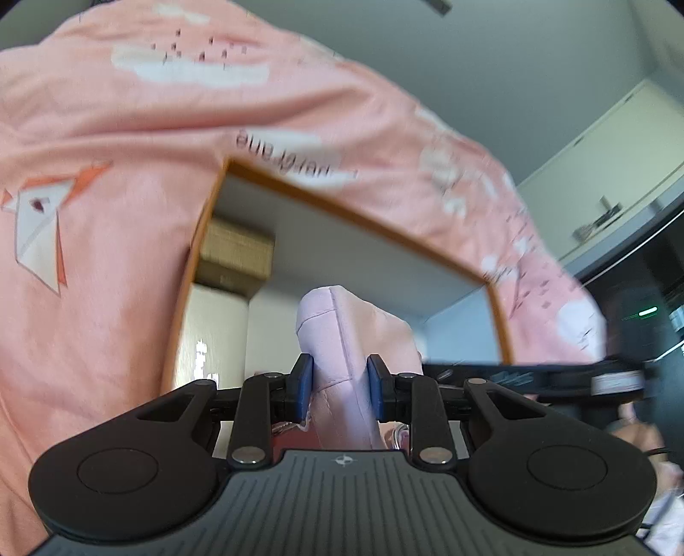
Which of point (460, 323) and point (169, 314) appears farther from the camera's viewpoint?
point (460, 323)

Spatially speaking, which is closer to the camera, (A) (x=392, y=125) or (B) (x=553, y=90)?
(A) (x=392, y=125)

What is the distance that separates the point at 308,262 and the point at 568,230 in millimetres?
2309

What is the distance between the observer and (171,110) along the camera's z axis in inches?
9.94

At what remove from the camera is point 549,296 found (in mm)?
519

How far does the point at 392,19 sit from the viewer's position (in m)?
1.278

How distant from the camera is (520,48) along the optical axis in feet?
4.470

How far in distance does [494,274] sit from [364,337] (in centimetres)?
57.3

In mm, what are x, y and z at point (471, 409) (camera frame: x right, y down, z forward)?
(38, 37, 86)

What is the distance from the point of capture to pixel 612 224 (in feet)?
5.150

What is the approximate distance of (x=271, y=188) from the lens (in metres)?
0.217

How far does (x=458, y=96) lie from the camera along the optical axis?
1695 mm

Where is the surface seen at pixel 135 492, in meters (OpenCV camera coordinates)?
(-0.040, 0.039, 0.042)

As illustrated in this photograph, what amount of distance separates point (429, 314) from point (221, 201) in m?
0.278

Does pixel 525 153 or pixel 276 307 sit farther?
pixel 525 153

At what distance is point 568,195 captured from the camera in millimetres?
1898

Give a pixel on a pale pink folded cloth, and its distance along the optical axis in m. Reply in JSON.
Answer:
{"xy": [351, 338], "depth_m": 0.144}

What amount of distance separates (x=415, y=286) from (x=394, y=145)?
0.262m
